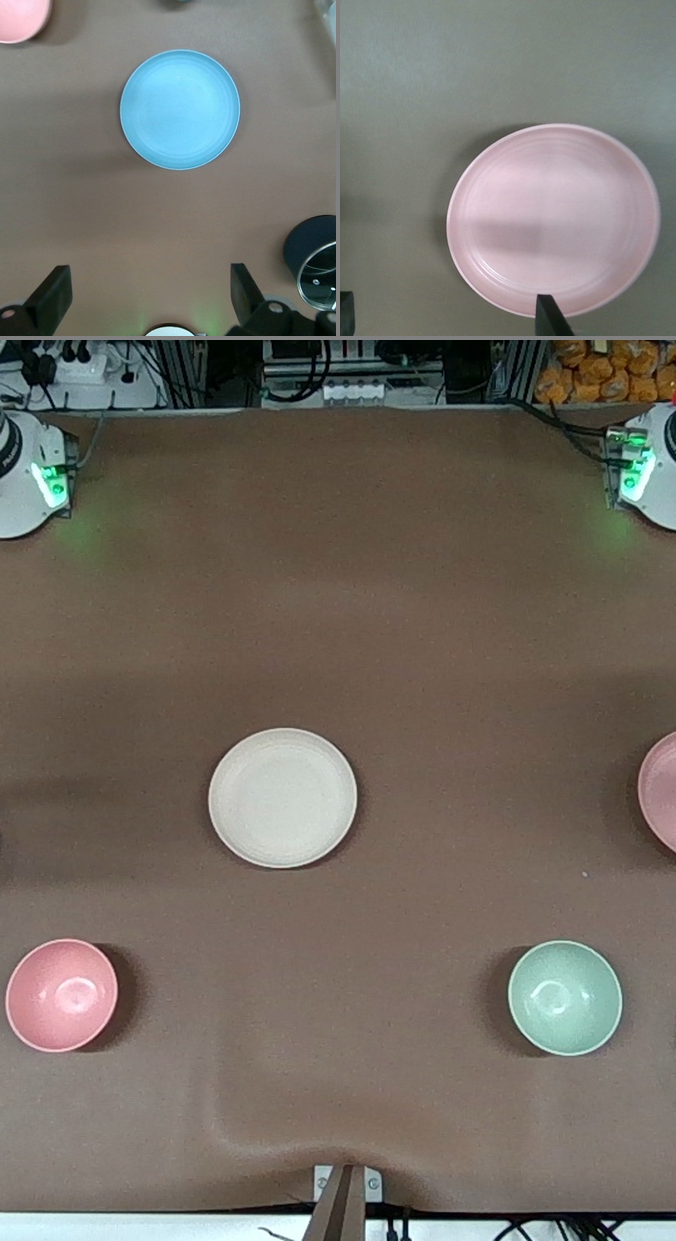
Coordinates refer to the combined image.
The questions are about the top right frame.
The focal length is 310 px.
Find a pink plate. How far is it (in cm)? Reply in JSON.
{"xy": [554, 219], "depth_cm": 31.6}
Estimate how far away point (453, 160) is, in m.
0.305
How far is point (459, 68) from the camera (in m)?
0.280
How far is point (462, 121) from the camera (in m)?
0.294
